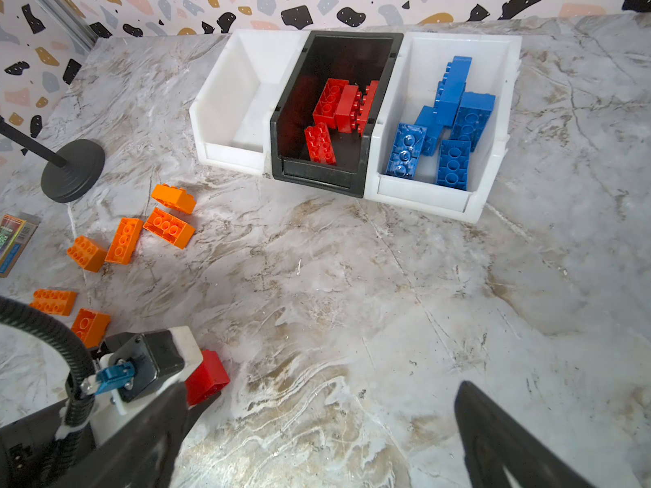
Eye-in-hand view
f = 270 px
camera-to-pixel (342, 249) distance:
33.0 cm
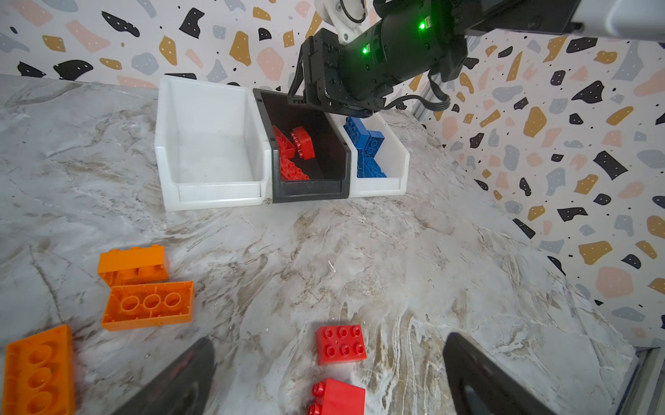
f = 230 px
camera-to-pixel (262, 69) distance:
49.3 cm
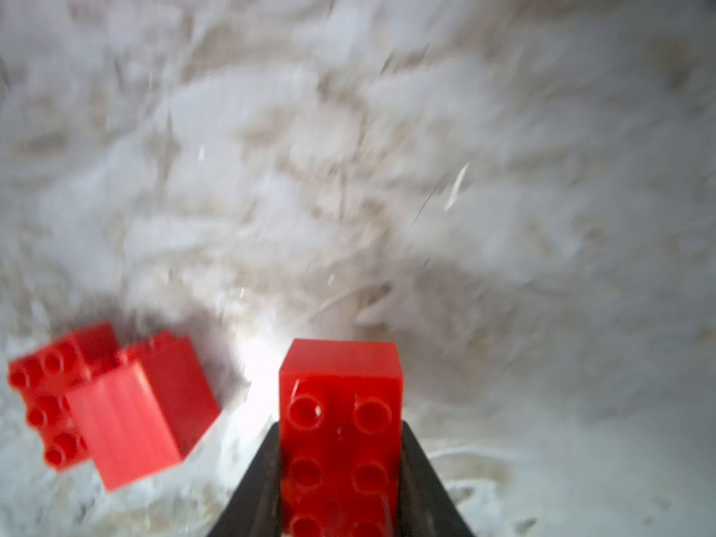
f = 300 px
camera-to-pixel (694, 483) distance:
14.1 cm
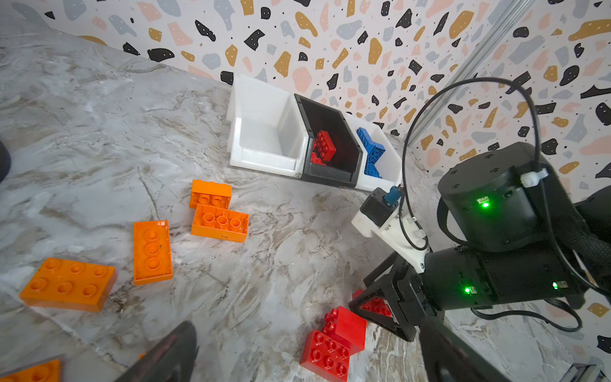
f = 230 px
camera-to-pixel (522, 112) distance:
63.5 cm
